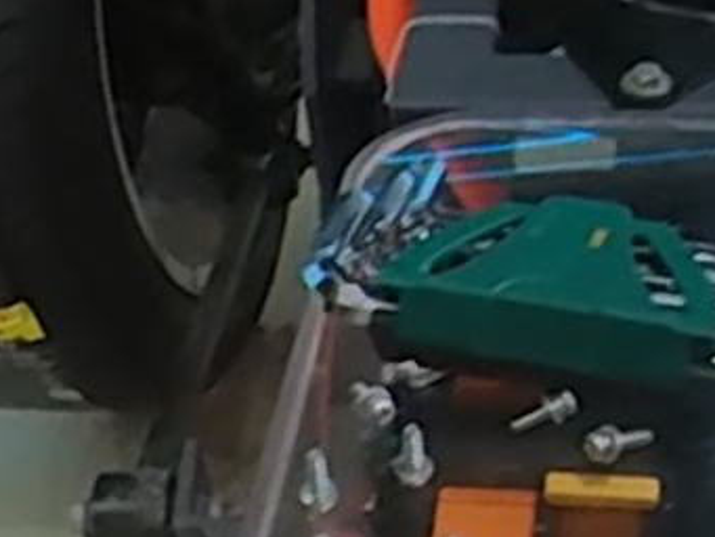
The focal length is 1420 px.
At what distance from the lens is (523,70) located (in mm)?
593

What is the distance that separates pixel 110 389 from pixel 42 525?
9.85 inches

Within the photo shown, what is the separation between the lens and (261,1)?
1.005 meters

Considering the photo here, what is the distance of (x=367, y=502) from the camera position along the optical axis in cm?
35.9

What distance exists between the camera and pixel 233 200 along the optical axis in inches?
44.47

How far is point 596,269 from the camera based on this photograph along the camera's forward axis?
13.54 inches

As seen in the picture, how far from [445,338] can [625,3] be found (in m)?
0.316

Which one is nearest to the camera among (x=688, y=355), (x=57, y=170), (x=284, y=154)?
(x=688, y=355)

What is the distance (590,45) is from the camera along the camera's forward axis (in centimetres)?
60.0

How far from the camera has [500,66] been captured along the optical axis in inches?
23.62

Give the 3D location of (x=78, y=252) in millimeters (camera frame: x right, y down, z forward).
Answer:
(-165, -9, 863)

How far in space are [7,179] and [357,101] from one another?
0.209 meters

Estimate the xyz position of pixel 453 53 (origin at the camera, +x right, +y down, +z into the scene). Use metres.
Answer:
(0.041, -0.091, 0.607)

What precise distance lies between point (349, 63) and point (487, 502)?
18.83 inches

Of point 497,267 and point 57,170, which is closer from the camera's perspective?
point 497,267

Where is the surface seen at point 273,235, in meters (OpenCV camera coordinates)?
(-0.073, -0.028, 1.257)

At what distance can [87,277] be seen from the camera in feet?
2.845

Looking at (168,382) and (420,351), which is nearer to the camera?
(420,351)

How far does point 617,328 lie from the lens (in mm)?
325

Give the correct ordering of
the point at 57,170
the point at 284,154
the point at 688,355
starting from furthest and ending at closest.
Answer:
the point at 284,154, the point at 57,170, the point at 688,355

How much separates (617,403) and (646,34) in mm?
309

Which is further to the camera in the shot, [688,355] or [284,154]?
[284,154]

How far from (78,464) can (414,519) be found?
90.2 cm
